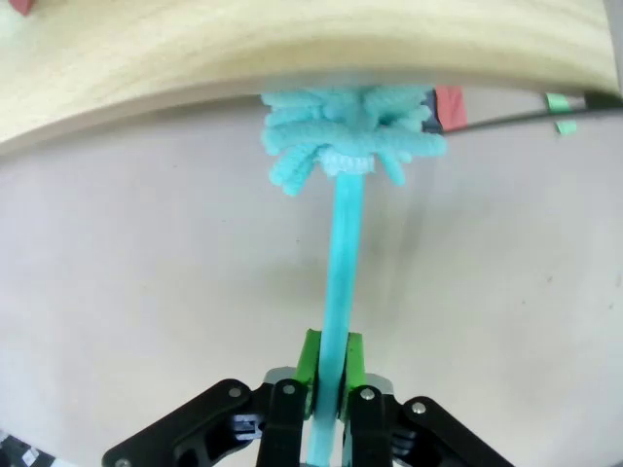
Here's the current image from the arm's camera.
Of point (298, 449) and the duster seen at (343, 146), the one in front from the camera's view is point (298, 449).
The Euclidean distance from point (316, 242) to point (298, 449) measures 15.3 centimeters.
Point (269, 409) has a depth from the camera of 9.7 centimeters.
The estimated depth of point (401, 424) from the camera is 9.0 centimeters.
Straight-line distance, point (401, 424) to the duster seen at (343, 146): 8.9 centimeters.
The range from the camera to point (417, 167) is 20.2 centimeters.
